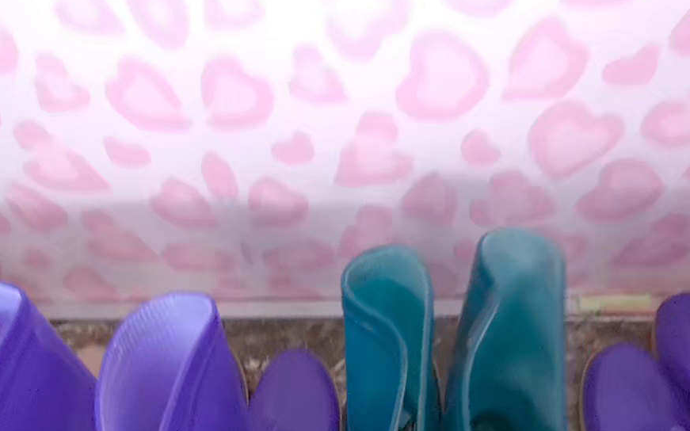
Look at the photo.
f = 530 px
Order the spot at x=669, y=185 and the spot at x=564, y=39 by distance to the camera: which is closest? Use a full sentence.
Between the spot at x=669, y=185 and the spot at x=564, y=39, the one closer to the camera is the spot at x=564, y=39.
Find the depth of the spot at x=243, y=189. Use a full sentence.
The spot at x=243, y=189 lies at roughly 496 millimeters from the camera.
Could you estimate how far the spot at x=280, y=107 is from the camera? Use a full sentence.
The image puts the spot at x=280, y=107 at a depth of 432 millimeters.
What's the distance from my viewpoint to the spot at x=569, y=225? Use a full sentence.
From the viewpoint of this photo, the spot at x=569, y=225 is 491 millimeters away.
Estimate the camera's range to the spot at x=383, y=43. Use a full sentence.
Relative to the camera, the spot at x=383, y=43 sits at a depth of 387 millimeters.
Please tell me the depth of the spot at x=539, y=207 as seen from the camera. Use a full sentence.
From the lens, the spot at x=539, y=207 is about 480 millimeters away.
